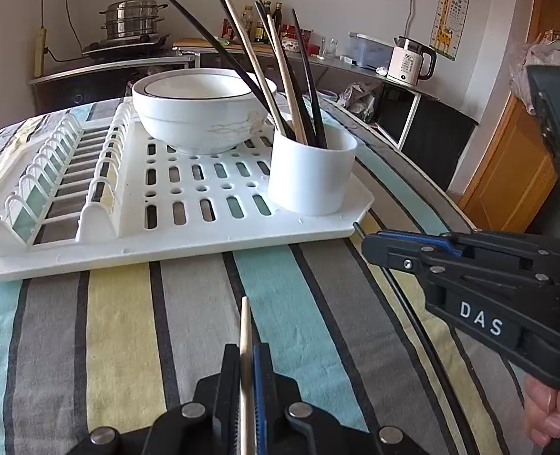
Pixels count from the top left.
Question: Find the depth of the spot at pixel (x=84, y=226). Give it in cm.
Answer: 17.0 centimetres

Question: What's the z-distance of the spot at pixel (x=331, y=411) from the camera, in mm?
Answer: 135 millimetres

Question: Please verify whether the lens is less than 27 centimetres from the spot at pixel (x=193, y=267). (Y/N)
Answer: Y

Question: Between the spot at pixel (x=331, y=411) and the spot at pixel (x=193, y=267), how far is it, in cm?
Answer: 12.8 centimetres

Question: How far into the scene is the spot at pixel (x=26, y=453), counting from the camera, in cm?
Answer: 7.2 centimetres

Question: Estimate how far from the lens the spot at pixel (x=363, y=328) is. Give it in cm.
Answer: 18.2 centimetres

